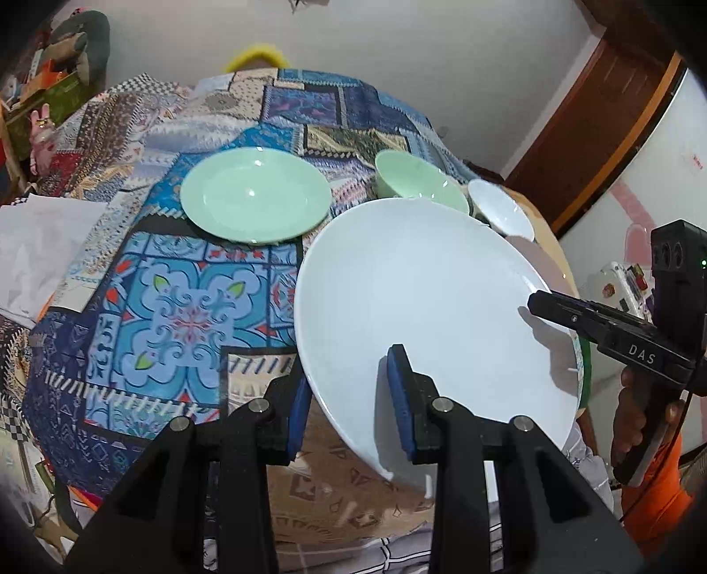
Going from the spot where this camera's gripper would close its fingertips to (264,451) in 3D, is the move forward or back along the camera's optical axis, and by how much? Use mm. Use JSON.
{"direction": "back", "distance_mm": 67}

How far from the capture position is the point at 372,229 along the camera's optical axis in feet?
0.520

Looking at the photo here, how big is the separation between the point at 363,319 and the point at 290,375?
1.87 inches

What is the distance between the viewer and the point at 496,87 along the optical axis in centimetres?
131.6

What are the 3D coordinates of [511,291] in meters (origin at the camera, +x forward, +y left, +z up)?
(0.179, -0.117, -0.005)

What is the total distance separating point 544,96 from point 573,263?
58.74 inches

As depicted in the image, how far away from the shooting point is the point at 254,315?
0.215 meters

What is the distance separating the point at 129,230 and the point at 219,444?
298mm

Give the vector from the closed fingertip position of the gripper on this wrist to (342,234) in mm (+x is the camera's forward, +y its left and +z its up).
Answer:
(15, 6, 62)

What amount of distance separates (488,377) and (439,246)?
0.302ft

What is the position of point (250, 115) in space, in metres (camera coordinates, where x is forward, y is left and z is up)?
(0.495, 0.234, 0.384)

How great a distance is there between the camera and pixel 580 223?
99.9 centimetres

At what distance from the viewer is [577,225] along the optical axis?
3.352ft

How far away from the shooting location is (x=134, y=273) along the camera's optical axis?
0.188 meters

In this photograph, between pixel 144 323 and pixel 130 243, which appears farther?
pixel 130 243

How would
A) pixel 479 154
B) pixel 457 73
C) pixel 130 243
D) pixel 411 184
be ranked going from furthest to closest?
1. pixel 479 154
2. pixel 457 73
3. pixel 411 184
4. pixel 130 243

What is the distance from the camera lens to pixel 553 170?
154.7 cm

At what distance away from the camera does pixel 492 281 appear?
18.1cm

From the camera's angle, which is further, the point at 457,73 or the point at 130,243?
the point at 457,73

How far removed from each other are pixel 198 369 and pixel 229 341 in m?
0.034

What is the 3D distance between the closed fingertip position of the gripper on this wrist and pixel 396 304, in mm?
37

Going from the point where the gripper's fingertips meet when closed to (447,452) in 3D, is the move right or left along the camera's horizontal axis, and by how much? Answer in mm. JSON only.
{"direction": "right", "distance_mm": 24}

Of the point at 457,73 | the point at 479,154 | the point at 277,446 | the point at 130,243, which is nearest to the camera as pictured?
the point at 277,446

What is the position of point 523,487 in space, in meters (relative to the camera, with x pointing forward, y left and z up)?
(0.042, -0.041, -0.049)

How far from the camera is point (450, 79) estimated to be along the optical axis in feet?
4.145

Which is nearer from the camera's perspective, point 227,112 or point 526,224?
point 526,224

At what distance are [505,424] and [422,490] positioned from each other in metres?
0.043
